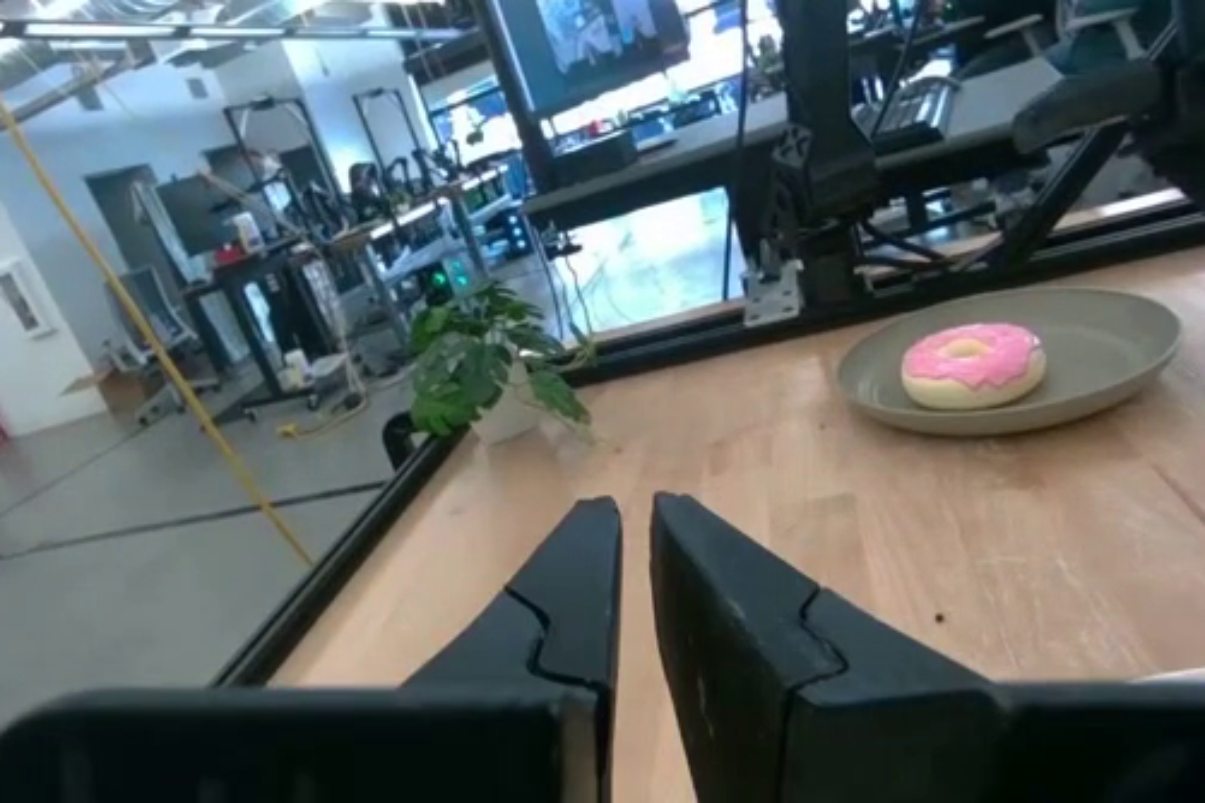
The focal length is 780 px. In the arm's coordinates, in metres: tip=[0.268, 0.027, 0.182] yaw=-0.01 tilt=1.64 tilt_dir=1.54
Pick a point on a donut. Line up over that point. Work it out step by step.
Donut: pixel (975, 366)
Where the gripper would land: below the picture
Error right in the picture ≈ 0.200 m
Error up in the picture ≈ 0.333 m
Picture right, in the arm's axes = (cos(yaw), sin(yaw)) = (cos(-0.01), sin(-0.01)) = (1.000, -0.010)
Picture up, in the arm's axes = (-sin(yaw), cos(yaw)) = (0.010, 1.000)
Move = error right × picture right + error up × picture up = 0.200 × (1.000, -0.010) + 0.333 × (0.010, 1.000) = (0.203, 0.331) m
Target = tip + move = (0.268, 0.027) + (0.203, 0.331) = (0.471, 0.358) m
Length of the move = √(0.203² + 0.331²) = 0.388 m
Lined up to begin with (within 0.02 m)? 0.388 ≥ 0.02, so no
